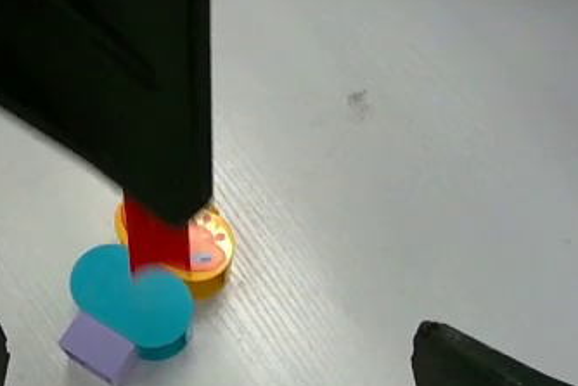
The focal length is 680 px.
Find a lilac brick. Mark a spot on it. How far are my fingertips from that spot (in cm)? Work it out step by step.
Where the fingertips would meet: at (205, 337), depth ≈ 14.9 cm
Lilac brick: at (94, 347), depth ≈ 31.5 cm
Ahead = object depth - fingertip depth = 31.5 - 14.9 = 16.6 cm
Right of the fingertips ≈ -5.1 cm
Down from the fingertips ≈ 2.8 cm
Total distance = √(ahead² + right² + down²) = √(16.6² + (-5.1)² + 2.8²) = 17.6 cm
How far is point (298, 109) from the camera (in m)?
0.40
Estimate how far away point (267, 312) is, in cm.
35.5
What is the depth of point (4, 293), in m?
0.36
